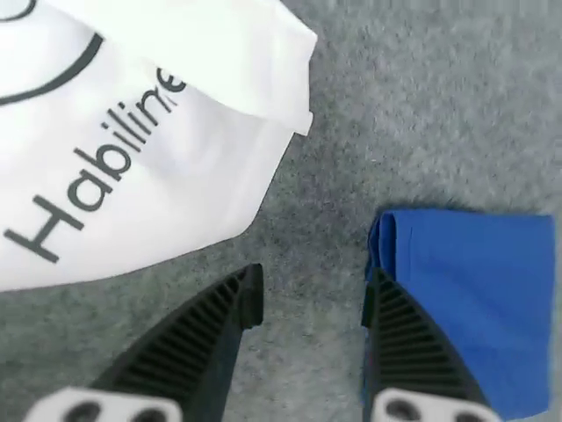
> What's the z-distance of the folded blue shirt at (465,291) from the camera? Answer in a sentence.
The distance from the camera to the folded blue shirt at (465,291) is 25.8cm.
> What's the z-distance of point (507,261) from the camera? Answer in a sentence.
The distance from the camera to point (507,261) is 27.7cm.
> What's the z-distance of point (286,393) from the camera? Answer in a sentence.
The distance from the camera to point (286,393) is 22.4cm.
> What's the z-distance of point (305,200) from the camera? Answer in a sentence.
The distance from the camera to point (305,200) is 21.9cm.
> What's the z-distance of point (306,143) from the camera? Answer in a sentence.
The distance from the camera to point (306,143) is 21.6cm.
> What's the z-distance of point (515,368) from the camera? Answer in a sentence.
The distance from the camera to point (515,368) is 28.9cm.
